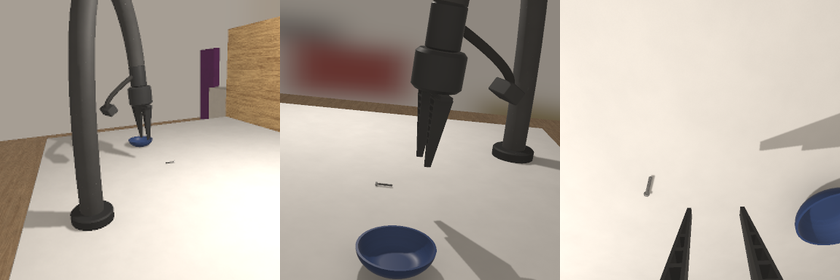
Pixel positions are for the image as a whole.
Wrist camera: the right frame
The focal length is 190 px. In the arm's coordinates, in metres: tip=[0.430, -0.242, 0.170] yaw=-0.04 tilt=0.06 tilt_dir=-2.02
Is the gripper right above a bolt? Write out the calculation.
Bolt: at (648, 187)
Going straight down, the gripper lands at: (714, 157)
Error right in the picture: about -0.077 m
Error up in the picture: about -0.038 m
Picture right, in the arm's axes = (cos(yaw), sin(yaw)) = (cos(-0.04), sin(-0.04)) = (0.999, -0.040)
Picture up, in the arm's axes = (-sin(yaw), cos(yaw)) = (0.040, 0.999)
Move = error right * picture right + error up * picture up = -0.077 * (0.999, -0.040) + (-0.038) * (0.040, 0.999) = (-0.078, -0.035) m
Goal = tip + move = (0.430, -0.242) + (-0.078, -0.035) = (0.352, -0.277) m
Length of the move = sqrt((-0.078)^2 + (-0.035)^2) = 0.085 m
Lined up (within 0.02 m)? 0.085 >= 0.02, so no
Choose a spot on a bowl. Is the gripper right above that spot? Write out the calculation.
Bowl: at (836, 215)
Going straight down, the gripper lands at: (714, 157)
Error right in the picture: about 0.163 m
Error up in the picture: about -0.092 m
Picture right, in the arm's axes = (cos(yaw), sin(yaw)) = (cos(-0.04), sin(-0.04)) = (0.999, -0.040)
Picture up, in the arm's axes = (-sin(yaw), cos(yaw)) = (0.040, 0.999)
Move = error right * picture right + error up * picture up = 0.163 * (0.999, -0.040) + (-0.092) * (0.040, 0.999) = (0.159, -0.098) m
Goal = tip + move = (0.430, -0.242) + (0.159, -0.098) = (0.589, -0.340) m
Length of the move = sqrt(0.159^2 + (-0.098)^2) = 0.187 m
Lined up (within 0.02 m)? 0.187 >= 0.02, so no
